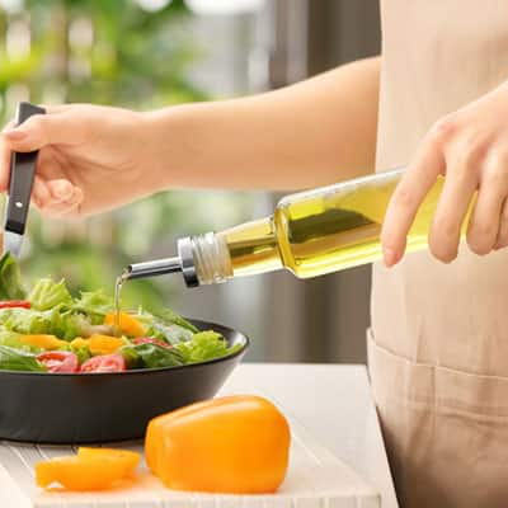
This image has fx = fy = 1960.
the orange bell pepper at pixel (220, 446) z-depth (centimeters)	117
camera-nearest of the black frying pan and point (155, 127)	black frying pan
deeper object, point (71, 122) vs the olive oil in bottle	point (71, 122)
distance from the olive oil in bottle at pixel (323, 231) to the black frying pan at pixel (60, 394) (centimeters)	20
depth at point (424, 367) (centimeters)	141
